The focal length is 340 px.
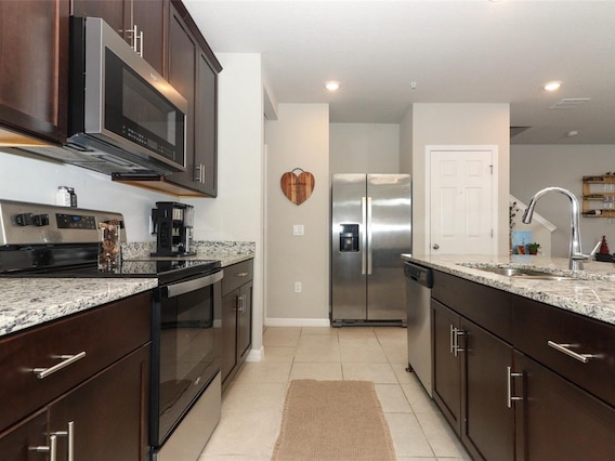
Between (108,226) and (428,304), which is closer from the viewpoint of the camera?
(108,226)

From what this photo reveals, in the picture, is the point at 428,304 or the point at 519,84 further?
the point at 519,84

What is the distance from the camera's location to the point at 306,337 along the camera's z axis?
11.7ft

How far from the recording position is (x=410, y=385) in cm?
235

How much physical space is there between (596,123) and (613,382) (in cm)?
554

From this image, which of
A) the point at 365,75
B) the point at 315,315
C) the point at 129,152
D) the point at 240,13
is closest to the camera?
the point at 129,152

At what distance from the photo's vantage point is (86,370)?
34.3 inches

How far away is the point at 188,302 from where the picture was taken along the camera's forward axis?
1.49 m

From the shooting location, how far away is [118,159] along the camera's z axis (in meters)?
1.64

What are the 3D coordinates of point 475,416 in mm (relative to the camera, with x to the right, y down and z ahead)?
(697, 768, 1391)

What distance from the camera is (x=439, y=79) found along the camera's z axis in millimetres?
3399

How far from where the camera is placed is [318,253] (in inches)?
160

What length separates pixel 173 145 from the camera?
1.93 meters

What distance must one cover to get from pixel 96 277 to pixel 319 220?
2996 mm

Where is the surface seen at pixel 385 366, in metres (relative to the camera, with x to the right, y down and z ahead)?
(0.63, 1.09, 2.72)

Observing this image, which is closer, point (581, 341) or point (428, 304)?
point (581, 341)

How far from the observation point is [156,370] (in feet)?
3.97

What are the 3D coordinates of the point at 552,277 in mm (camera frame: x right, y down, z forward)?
(1214, 233, 1647)

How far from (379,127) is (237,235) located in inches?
114

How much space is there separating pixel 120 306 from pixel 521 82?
4023 millimetres

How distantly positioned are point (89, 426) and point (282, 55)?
115 inches

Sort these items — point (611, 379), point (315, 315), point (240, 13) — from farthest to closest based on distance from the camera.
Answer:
point (315, 315)
point (240, 13)
point (611, 379)

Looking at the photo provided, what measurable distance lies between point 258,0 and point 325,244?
2509 mm
